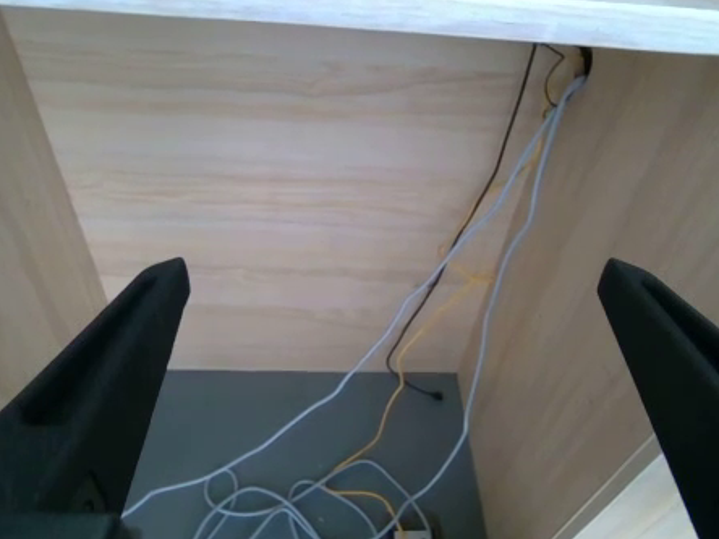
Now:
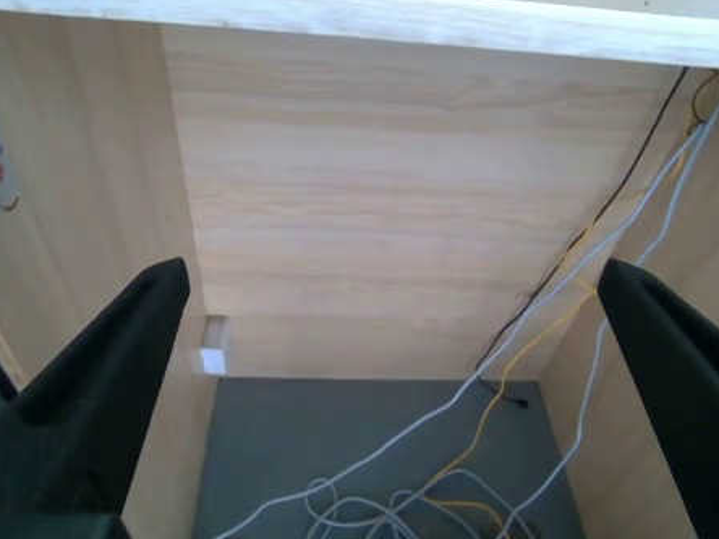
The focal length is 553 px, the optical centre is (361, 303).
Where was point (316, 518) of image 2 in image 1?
[212, 508]
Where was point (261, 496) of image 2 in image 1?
[161, 482]
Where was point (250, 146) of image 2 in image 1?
[117, 135]
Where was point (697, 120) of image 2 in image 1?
[550, 104]
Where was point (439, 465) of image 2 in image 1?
[344, 455]
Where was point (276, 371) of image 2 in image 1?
[190, 361]
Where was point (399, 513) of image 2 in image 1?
[296, 503]
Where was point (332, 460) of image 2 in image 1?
[237, 448]
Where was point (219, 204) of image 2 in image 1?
[99, 193]
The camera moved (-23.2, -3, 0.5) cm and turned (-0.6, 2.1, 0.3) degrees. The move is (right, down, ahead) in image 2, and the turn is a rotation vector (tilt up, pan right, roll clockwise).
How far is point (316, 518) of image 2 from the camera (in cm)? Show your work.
Match in image 1: (212, 508)
Lens distortion: small
Corrected for the turn = (212, 508) rotated by (0.6, -2.1, -0.3) degrees = (192, 504)
Shift in x = 192 − 316 = -124 px
Pixels from centre = 192 − 361 = -169 px
Depth = (focal length × move right − pixels from centre × move ahead) / shift = (553 × (-23.2) − (-169) × 0.5) / (-124) = (-12829.6 − (-84.5)) / (-124) = -12745.1 / (-124) = 102.8 cm
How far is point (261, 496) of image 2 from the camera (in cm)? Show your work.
Match in image 1: (161, 482)
Lens distortion: small
Corrected for the turn = (161, 482) rotated by (0.6, -2.1, -0.3) degrees = (139, 479)
Shift in x = 139 − 261 = -122 px
Pixels from centre = 139 − 361 = -222 px
Depth = (focal length × move right − pixels from centre × move ahead) / shift = (553 × (-23.2) − (-222) × 0.5) / (-122) = (-12829.6 − (-111)) / (-122) = -12718.6 / (-122) = 104.3 cm
